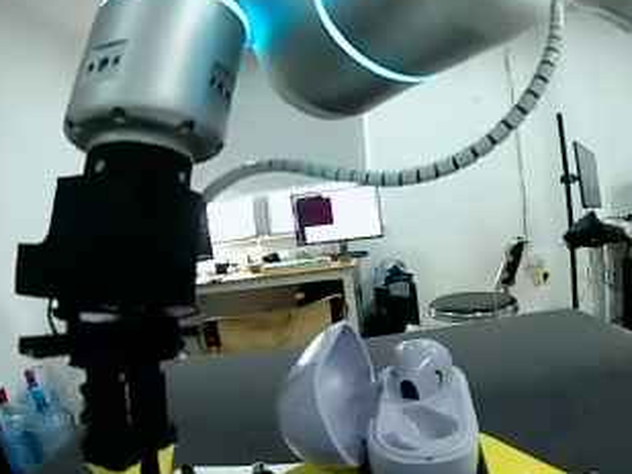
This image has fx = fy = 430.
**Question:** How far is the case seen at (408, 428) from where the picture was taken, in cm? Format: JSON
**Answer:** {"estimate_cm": 8.3}

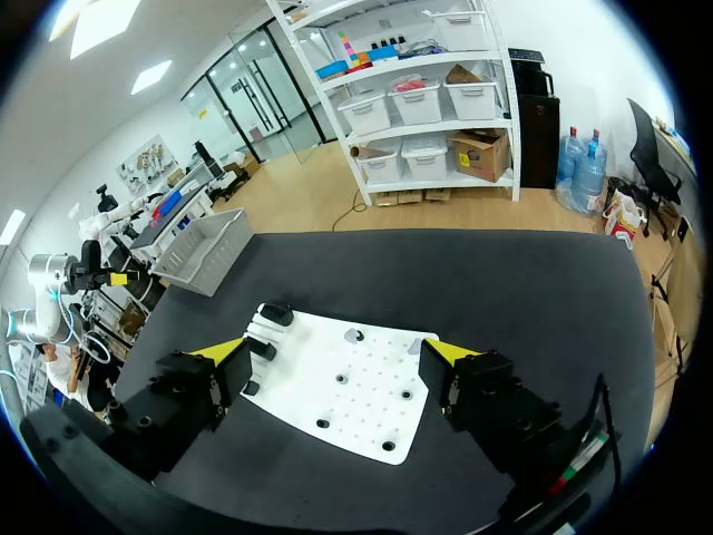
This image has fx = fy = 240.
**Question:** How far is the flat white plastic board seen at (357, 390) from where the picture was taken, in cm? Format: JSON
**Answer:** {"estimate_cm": 24.1}

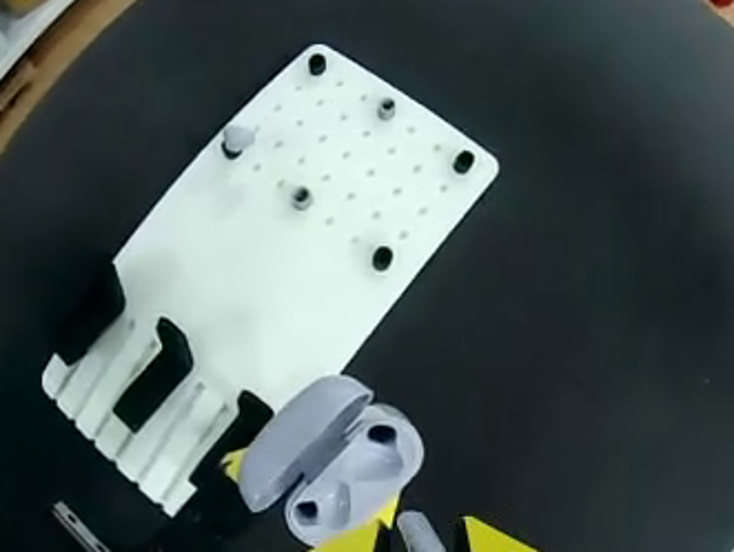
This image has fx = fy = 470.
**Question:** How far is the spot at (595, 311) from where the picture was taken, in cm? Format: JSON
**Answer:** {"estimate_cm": 27.3}

